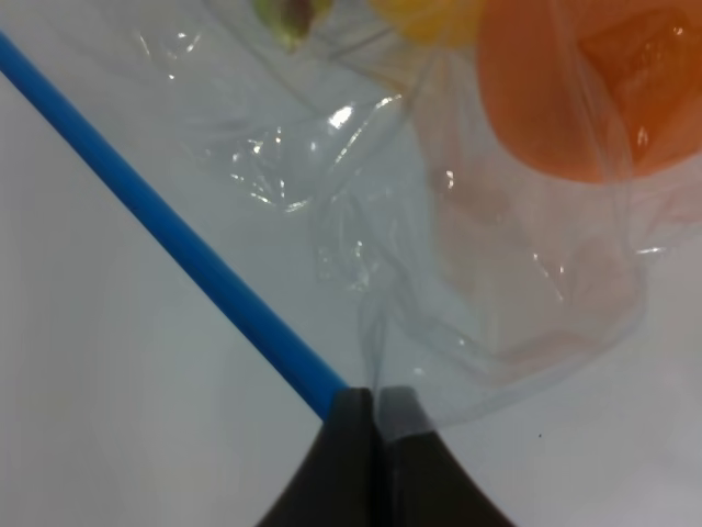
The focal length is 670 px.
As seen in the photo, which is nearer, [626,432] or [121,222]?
[626,432]

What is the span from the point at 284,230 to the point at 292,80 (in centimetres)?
7.0

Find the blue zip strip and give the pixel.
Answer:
[165, 222]

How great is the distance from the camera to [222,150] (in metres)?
0.32

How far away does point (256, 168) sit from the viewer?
12.21 inches

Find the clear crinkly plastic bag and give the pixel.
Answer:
(329,199)

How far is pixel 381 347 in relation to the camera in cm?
26.8

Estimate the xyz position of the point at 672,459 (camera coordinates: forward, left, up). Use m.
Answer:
(0.215, -0.102, -0.062)

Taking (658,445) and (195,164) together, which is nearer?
(658,445)

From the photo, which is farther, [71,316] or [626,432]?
[71,316]

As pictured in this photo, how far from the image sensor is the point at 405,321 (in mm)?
263

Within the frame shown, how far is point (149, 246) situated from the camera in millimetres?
337

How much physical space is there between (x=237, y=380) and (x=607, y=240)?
16.8cm

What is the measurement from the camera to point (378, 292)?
0.27 meters

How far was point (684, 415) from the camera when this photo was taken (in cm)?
21.4

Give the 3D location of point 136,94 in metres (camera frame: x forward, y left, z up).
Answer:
(0.352, 0.113, 0.089)

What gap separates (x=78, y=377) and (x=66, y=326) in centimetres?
2.8

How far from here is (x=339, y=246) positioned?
0.928 feet

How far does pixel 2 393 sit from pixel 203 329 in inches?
5.81
